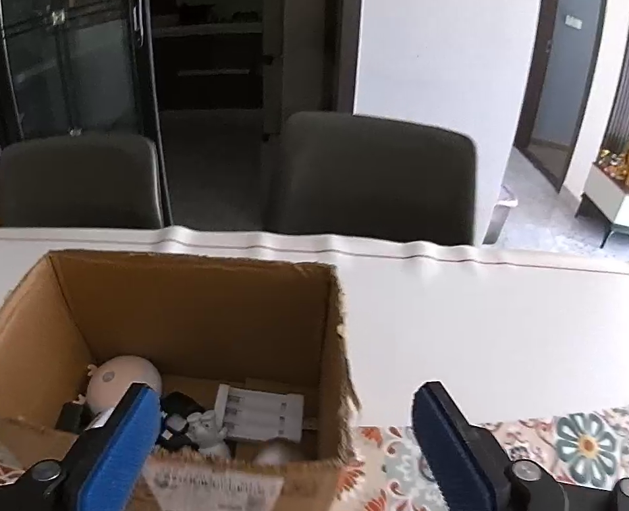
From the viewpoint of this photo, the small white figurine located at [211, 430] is 1.0 ft away.
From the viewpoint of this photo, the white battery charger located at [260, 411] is 1.1 ft away.
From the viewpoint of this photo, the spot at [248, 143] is 8.7 ft away.
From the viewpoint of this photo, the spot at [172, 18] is 9.0 ft away.
